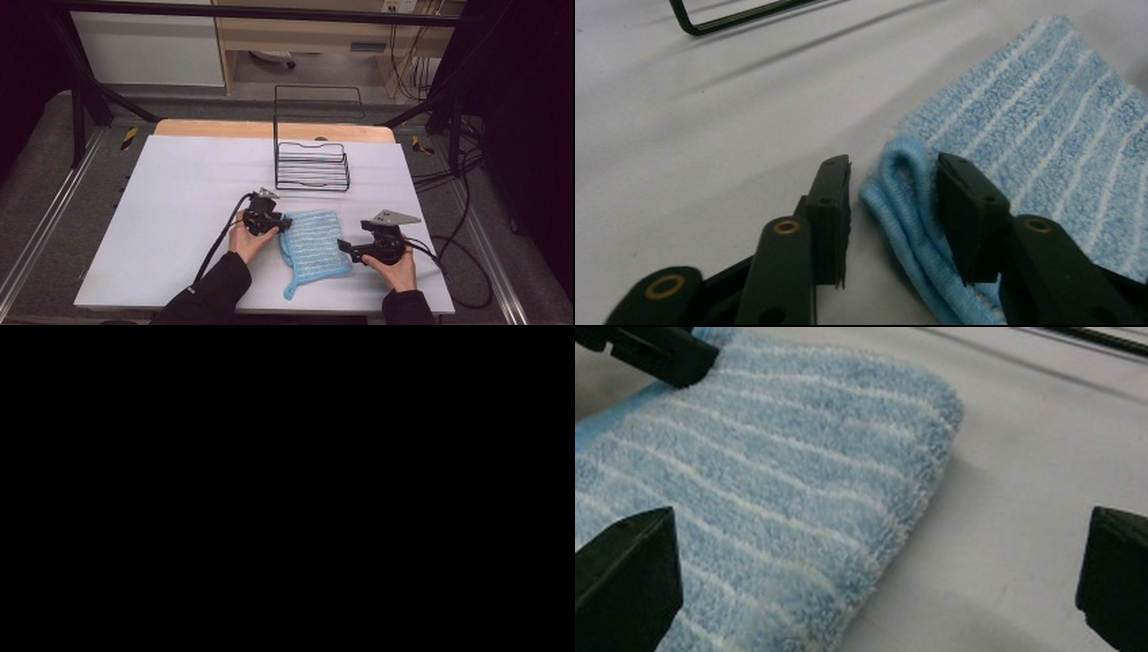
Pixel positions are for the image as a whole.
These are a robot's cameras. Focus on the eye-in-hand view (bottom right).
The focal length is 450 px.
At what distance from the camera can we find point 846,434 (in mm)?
156

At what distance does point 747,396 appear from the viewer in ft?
0.59

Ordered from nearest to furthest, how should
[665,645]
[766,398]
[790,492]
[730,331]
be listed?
[665,645]
[790,492]
[766,398]
[730,331]

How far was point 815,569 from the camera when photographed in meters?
0.13

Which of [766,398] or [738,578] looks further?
[766,398]

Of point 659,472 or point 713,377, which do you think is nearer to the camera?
point 659,472

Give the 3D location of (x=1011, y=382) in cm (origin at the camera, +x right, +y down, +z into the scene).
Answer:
(6.3, -4.5, 19.5)

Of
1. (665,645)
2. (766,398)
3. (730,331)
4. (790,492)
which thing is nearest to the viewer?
(665,645)

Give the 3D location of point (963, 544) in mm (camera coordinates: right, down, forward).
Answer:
(34, 18, 152)

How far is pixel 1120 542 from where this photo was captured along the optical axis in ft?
0.27

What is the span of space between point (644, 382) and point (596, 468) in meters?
0.08

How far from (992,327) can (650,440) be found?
0.16 meters

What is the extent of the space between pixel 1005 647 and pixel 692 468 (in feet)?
0.40

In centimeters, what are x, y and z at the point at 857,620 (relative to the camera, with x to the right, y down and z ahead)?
(-0.1, 4.1, 14.1)

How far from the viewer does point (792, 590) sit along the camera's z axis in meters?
0.13

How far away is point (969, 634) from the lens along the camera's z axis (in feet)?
0.44

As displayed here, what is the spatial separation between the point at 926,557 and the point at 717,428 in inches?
3.64

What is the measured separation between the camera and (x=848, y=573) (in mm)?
128

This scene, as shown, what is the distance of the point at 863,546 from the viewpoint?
0.13 metres

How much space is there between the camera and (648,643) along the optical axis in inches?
3.04

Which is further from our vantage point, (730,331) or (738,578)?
(730,331)

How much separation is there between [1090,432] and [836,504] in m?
0.10

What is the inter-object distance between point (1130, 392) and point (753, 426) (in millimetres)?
147
